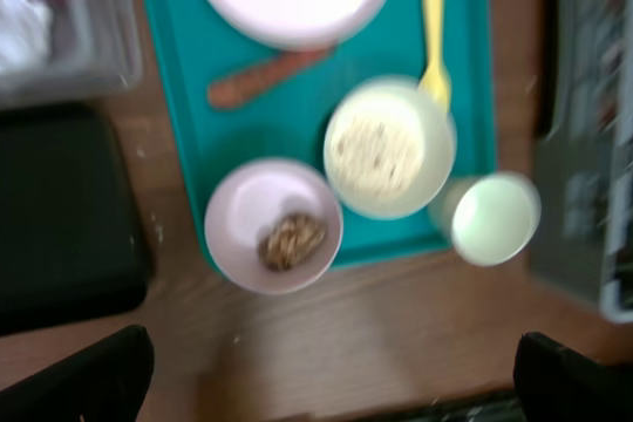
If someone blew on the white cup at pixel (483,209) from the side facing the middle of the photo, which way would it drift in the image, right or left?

Right

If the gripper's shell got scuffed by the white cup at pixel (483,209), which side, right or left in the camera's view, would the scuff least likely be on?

Left

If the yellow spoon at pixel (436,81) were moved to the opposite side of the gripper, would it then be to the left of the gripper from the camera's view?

Yes

